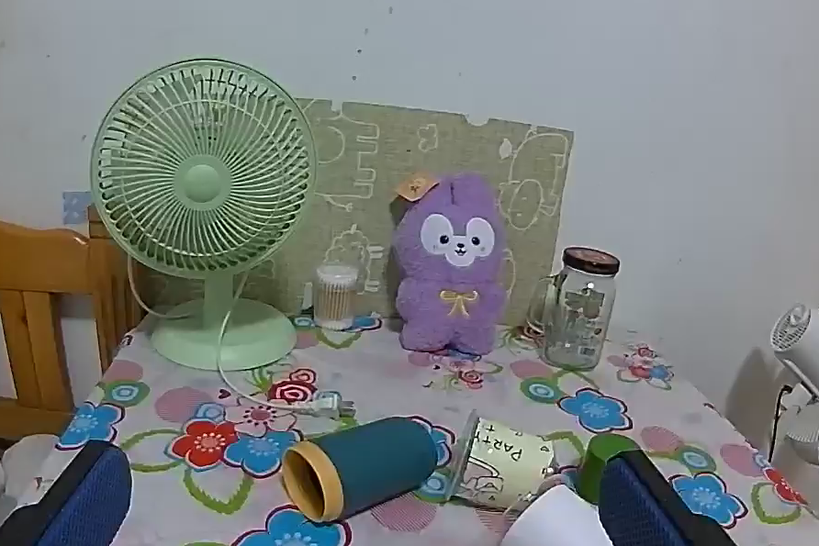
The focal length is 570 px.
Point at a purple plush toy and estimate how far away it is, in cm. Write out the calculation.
Position in the image: (453, 268)
Edge pixels: (447, 176), (450, 352)
Apparent size = sqrt((450 - 447)^2 + (352 - 176)^2) = 176 px
True size ≈ 22.0 cm
Distance from the camera = focal length * true size / apparent size = 570 * 22.0 / 176 = 71.2 cm
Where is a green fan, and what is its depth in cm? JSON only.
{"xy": [209, 222], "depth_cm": 50.7}
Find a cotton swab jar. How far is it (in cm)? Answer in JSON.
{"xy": [338, 297], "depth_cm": 71.4}
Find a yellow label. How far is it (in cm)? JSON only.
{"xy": [503, 458], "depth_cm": 39.4}
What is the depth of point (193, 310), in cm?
67.9
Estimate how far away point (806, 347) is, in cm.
66.2
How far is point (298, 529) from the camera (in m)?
0.383
